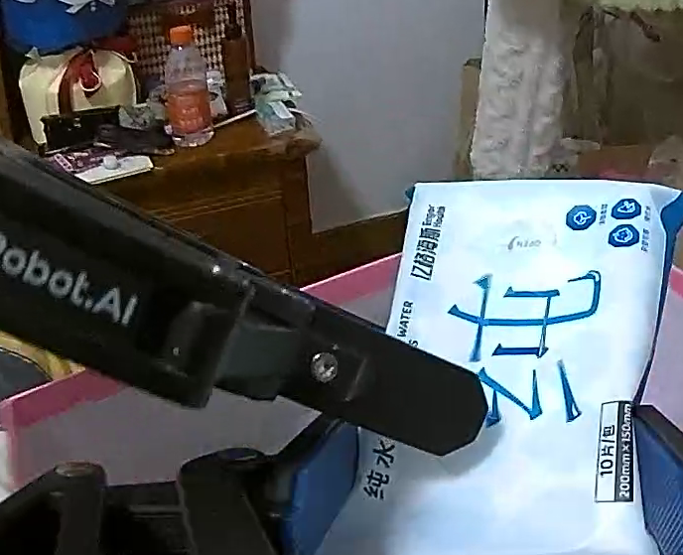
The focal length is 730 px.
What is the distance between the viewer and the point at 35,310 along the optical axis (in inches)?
3.57

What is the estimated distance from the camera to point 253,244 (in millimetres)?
1128

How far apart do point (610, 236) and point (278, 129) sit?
946 mm

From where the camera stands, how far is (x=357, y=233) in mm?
1635

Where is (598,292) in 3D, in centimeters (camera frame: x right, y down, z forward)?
(5.6, 0.3, 15.5)

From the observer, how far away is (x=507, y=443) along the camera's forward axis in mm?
139

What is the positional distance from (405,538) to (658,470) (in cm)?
4.8

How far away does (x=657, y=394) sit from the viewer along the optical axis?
1.102 feet

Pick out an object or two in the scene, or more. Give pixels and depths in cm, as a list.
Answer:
- wet-wipe pack [514, 393]: 14.7 cm

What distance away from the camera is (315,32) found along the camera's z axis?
4.512ft

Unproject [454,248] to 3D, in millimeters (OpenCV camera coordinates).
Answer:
(27, -7, 179)

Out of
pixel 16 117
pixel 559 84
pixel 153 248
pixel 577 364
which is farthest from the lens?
pixel 16 117

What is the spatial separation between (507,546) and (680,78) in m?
1.31

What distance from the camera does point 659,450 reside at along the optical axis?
114mm

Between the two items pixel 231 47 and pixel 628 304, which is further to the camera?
pixel 231 47

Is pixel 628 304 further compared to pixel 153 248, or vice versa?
pixel 628 304

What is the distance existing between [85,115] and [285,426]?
0.86m

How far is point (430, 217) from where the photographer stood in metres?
0.19
